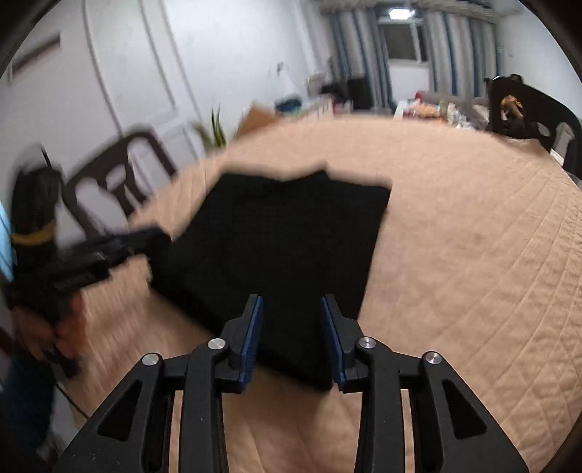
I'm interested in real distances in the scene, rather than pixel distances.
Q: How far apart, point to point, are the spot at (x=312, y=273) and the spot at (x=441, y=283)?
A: The distance is about 10.0 centimetres.
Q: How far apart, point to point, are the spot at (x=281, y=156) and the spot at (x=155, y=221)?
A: The distance is about 23.7 centimetres.
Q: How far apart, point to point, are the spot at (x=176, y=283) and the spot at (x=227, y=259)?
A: The distance is about 5.0 centimetres.
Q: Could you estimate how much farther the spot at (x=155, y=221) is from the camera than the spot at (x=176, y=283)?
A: 14.4 centimetres farther.
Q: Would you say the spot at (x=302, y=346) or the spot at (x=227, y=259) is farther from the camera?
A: The spot at (x=227, y=259).
